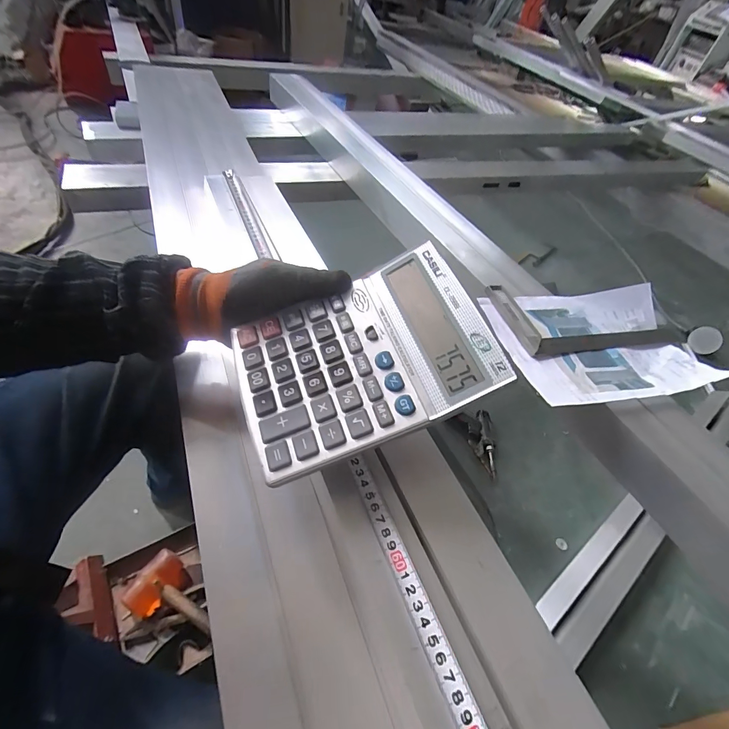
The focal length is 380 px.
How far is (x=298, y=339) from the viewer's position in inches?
12.06

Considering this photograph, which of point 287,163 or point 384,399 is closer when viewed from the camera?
point 384,399

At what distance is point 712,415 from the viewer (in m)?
1.354

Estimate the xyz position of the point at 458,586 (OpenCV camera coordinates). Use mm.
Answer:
(67, 158, 267)

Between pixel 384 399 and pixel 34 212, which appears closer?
pixel 384 399

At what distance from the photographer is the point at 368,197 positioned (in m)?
0.872

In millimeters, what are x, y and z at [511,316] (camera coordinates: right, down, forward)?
(217, -71, 552)

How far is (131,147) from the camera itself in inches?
29.90

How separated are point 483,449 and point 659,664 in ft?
1.989

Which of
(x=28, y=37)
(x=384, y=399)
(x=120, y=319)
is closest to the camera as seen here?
(x=384, y=399)

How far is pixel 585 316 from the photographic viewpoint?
1.906 ft

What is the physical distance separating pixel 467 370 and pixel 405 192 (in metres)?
0.632

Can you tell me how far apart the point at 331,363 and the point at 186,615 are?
67.9 centimetres

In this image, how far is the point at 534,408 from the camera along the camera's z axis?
1326 mm

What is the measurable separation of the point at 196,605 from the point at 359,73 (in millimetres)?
2421

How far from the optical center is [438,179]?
1010 mm

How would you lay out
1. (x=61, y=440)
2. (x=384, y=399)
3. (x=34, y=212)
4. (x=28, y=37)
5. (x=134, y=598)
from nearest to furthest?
(x=384, y=399)
(x=61, y=440)
(x=134, y=598)
(x=34, y=212)
(x=28, y=37)

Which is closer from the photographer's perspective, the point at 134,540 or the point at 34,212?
the point at 134,540

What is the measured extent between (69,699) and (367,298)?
43.9 cm

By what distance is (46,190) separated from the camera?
1479 mm

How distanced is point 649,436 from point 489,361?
329 millimetres

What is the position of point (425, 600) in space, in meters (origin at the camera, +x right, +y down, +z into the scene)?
(0.041, 0.159, 0.253)

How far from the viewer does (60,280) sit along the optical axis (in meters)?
0.313
